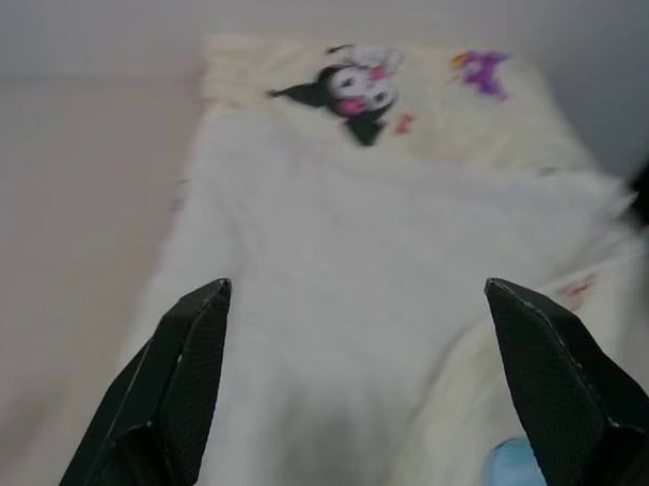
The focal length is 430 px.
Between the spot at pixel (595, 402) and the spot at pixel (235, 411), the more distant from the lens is the spot at pixel (235, 411).
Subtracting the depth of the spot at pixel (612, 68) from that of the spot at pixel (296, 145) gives -25.6 centimeters.
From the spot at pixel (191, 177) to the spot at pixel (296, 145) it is 16.6 centimeters.
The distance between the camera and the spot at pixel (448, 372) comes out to 41.3 centimeters.
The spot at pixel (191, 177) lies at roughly 54.1 centimeters from the camera.
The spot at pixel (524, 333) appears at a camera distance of 9.4 centimeters.
